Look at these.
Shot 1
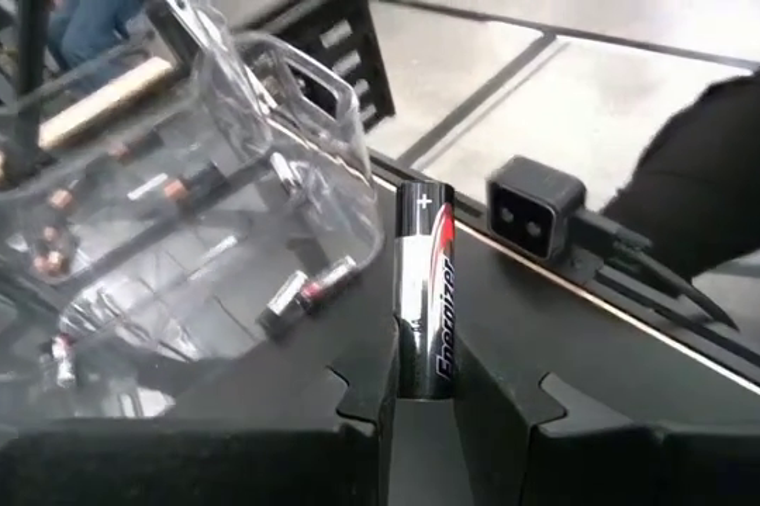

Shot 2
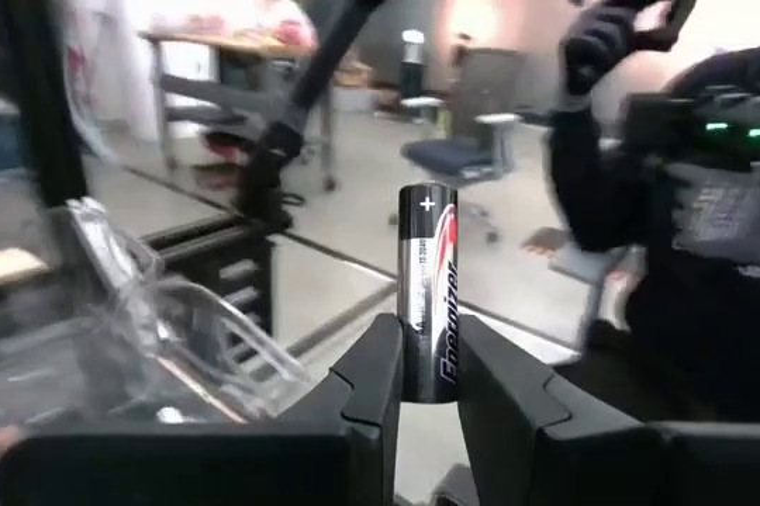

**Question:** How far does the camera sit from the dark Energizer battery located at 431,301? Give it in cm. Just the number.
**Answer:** 10.1

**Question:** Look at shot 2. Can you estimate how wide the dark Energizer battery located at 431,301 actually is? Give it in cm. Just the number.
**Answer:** 1.3

